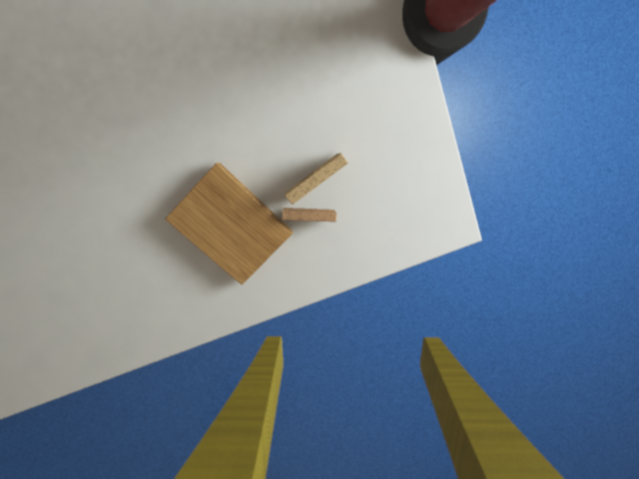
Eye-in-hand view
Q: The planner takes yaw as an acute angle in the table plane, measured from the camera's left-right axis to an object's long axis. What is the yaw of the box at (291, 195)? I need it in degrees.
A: 36 degrees
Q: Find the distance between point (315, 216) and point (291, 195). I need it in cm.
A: 3.9 cm
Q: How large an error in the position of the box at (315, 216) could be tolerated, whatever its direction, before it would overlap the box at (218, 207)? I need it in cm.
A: 0.6 cm
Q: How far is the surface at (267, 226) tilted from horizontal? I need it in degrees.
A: 0 degrees
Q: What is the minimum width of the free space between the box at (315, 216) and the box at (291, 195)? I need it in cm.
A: 0.9 cm
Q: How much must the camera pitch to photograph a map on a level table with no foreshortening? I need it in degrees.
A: 14 degrees
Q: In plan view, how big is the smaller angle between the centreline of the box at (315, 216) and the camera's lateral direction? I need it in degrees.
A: 3 degrees
